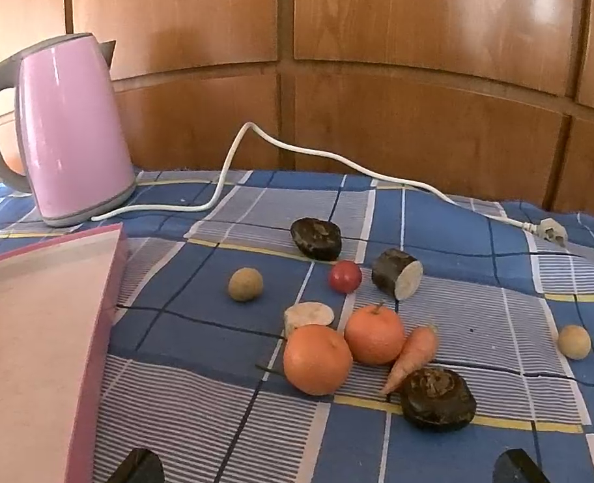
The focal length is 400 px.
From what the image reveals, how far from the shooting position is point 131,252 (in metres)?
0.380

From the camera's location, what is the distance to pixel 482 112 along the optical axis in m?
0.479

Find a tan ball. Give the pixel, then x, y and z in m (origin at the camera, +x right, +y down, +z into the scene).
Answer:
[245, 285], at (-0.039, 0.033, 0.303)

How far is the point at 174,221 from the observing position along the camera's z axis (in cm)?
43.0

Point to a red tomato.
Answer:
(344, 275)

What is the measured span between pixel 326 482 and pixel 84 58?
0.510 m

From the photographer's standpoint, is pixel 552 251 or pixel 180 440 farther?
pixel 552 251

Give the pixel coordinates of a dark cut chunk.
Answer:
(396, 274)

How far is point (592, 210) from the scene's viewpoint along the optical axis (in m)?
0.482

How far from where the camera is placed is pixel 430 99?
0.491 metres

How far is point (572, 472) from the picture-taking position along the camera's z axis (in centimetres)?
15.8

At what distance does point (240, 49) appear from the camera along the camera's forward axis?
51.9cm

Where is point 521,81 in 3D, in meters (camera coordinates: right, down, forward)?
(0.284, -0.230, 0.444)

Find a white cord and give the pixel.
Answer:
(368, 171)

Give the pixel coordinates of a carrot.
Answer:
[411,356]

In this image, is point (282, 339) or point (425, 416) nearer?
point (425, 416)

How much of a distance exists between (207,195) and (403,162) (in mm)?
265

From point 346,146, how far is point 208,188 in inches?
7.69

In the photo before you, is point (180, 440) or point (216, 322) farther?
point (216, 322)

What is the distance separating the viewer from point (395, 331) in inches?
9.30

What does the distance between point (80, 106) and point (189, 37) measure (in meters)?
0.195

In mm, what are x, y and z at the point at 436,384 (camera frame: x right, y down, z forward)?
(77, 77, 202)
